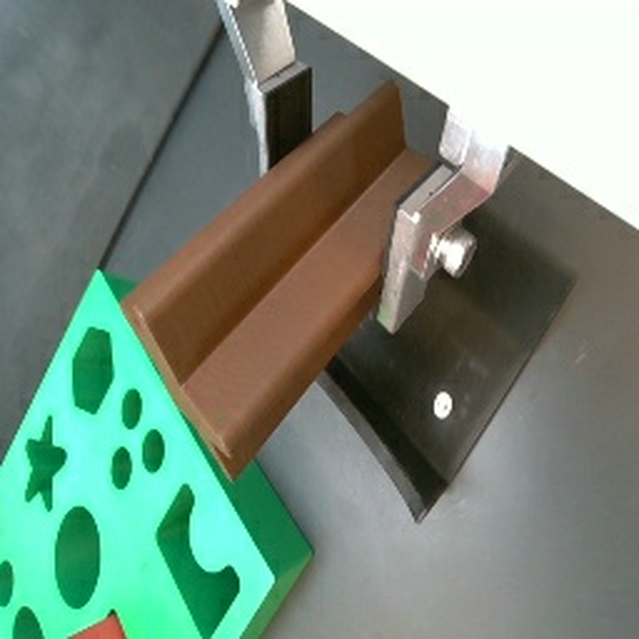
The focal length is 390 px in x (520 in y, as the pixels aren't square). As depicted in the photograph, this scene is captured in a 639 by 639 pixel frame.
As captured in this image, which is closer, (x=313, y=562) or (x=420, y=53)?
(x=420, y=53)

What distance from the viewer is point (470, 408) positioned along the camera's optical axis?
8.63 inches

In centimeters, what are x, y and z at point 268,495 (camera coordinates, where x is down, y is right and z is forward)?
(8.8, -2.9, 26.4)

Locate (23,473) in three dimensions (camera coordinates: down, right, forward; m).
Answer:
(0.094, -0.239, 0.320)

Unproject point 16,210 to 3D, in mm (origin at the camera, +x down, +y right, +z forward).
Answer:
(-76, -268, 350)

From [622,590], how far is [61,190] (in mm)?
454

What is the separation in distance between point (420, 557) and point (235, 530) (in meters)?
0.11

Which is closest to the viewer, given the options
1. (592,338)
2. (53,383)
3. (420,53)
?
(420,53)

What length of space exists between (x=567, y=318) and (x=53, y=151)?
0.41m

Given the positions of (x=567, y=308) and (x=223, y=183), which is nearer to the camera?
(x=567, y=308)

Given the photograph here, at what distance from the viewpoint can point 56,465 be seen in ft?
1.10

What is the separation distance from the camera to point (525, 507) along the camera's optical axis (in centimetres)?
20.8

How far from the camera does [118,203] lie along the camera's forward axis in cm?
36.7

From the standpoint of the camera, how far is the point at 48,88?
332 millimetres

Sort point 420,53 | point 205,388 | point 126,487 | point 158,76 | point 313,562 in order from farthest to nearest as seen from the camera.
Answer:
point 158,76
point 126,487
point 313,562
point 205,388
point 420,53

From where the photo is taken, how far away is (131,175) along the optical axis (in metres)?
0.36

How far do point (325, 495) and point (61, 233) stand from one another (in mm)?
304

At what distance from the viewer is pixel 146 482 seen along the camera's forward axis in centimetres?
26.0

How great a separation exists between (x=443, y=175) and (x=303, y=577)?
219 millimetres

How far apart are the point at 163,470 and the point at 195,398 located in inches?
6.67

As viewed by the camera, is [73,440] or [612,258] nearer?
[612,258]

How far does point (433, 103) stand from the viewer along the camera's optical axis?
10.20 inches

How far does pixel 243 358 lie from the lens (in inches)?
4.55
